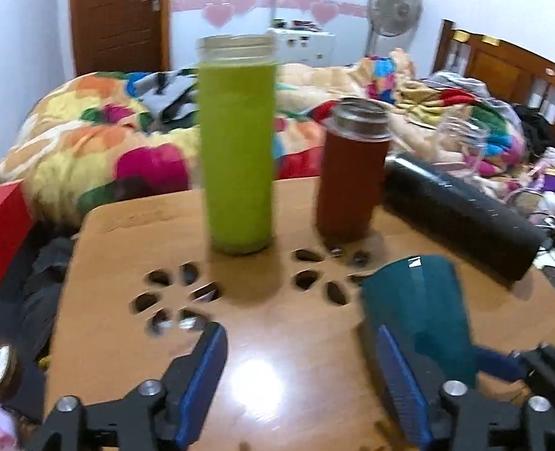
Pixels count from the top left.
Checking: how far is the point at (257,135) from my camera right now, in millimeters? Roughly is fine. Just the number. Answer: 211
From where the camera is, is the point at (495,96) the more distant one compared to the point at (82,294)? Answer: yes
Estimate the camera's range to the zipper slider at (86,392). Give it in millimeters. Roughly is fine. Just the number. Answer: can't see any zipper slider
Locate any cup with one point. Answer: (418,312)
